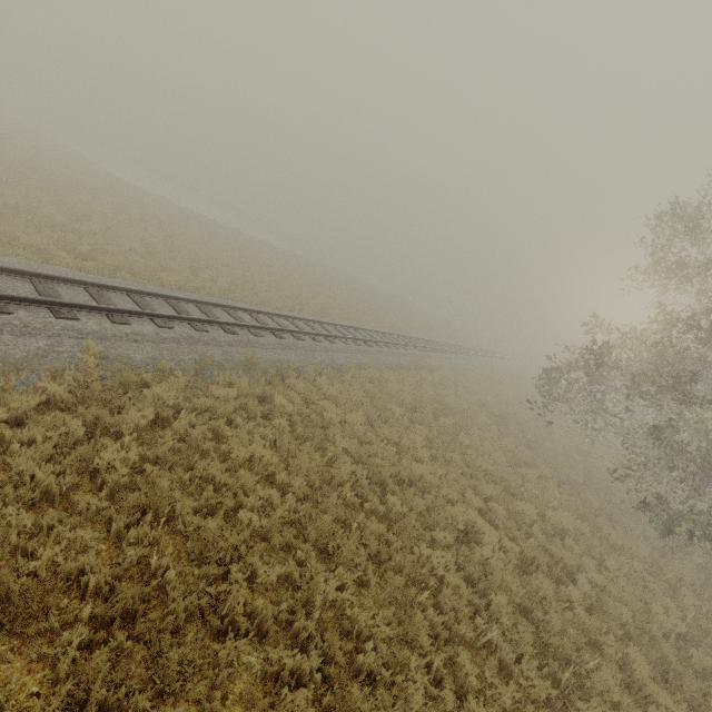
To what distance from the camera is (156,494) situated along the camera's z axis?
546cm

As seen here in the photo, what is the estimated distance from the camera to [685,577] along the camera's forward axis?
1136 centimetres

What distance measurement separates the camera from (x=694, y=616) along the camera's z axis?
8.95 meters

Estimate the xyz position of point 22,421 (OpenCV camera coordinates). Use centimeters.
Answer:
(-543, 106, 580)

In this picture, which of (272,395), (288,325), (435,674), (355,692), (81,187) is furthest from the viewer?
(81,187)

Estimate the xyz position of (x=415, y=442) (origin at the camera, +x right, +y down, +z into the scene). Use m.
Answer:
(1.91, 2.76, 11.41)

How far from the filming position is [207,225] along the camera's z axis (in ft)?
103

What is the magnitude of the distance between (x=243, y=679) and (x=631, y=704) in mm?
6464

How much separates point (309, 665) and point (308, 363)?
9.32 metres

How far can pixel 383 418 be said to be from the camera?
1225 cm

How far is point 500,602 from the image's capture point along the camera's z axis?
6555mm

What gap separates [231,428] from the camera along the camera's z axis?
7.69 meters

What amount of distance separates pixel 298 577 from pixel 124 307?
776 cm

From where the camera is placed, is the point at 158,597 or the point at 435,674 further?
the point at 435,674

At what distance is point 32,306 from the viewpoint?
7.62 meters

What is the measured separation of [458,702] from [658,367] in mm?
10670

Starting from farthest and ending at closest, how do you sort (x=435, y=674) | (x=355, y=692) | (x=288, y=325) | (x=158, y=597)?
(x=288, y=325), (x=435, y=674), (x=158, y=597), (x=355, y=692)

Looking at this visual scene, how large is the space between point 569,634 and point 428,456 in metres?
4.98

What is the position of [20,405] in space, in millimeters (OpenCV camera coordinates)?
(-5495, 811, 5832)

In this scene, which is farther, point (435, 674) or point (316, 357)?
point (316, 357)

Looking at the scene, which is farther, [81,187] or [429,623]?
[81,187]

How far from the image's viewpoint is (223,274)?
19.3 metres

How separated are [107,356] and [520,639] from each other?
9.45 m
